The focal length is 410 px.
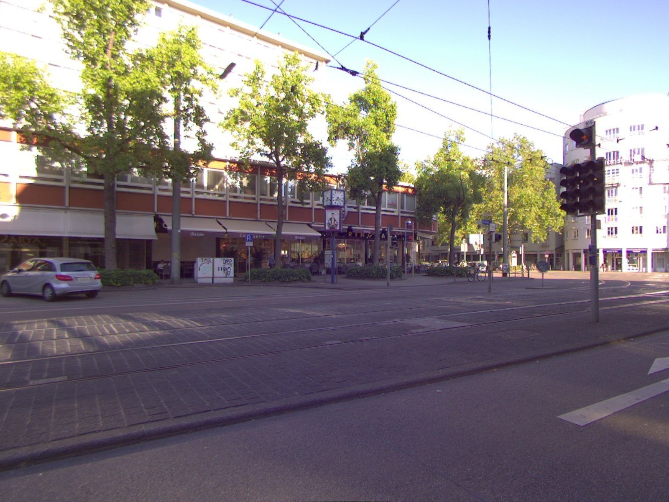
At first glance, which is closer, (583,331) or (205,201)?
(583,331)

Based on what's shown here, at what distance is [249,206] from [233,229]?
3407mm

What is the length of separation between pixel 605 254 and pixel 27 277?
7213 centimetres

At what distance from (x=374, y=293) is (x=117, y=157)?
42.4 feet

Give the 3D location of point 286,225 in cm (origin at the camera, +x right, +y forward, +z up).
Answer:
(-347, 3015, 180)

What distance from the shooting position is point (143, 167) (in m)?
22.3

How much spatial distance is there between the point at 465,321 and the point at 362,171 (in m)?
21.4

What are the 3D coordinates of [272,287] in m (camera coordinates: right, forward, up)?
(-3.20, 21.63, -1.82)

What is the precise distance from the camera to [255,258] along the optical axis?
30814 millimetres

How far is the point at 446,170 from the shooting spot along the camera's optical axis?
35.0 metres

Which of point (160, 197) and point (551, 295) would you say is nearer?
point (551, 295)

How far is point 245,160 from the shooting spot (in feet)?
95.7

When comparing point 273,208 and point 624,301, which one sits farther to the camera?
point 273,208

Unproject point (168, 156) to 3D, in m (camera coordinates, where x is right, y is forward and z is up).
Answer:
(-8.01, 20.42, 4.40)

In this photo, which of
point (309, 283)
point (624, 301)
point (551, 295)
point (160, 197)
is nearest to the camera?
point (624, 301)

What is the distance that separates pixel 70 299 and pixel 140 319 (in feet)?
28.6

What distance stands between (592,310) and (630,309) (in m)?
1.27

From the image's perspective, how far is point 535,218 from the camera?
65733 mm

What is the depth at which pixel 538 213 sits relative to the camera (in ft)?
210

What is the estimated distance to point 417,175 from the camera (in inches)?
1382

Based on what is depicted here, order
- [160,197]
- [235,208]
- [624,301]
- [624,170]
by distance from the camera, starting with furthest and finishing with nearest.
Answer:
[624,170], [235,208], [160,197], [624,301]

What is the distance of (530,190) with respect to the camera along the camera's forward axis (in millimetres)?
61974

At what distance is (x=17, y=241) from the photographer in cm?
2868
